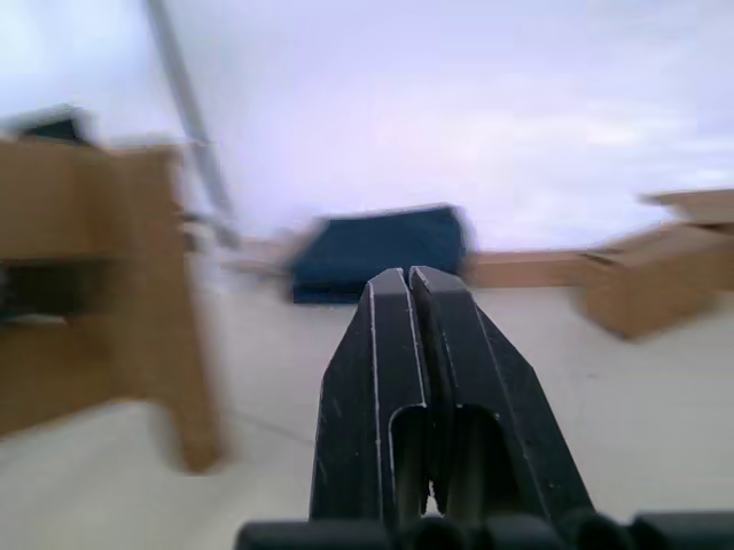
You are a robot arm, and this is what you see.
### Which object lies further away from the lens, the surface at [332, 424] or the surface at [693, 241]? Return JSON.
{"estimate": "surface at [693, 241]"}

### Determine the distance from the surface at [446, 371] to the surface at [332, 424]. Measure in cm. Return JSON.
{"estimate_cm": 1.8}

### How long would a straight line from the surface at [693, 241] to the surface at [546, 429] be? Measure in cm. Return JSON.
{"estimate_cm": 97.1}

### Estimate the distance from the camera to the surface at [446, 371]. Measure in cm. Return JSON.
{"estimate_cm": 6.5}

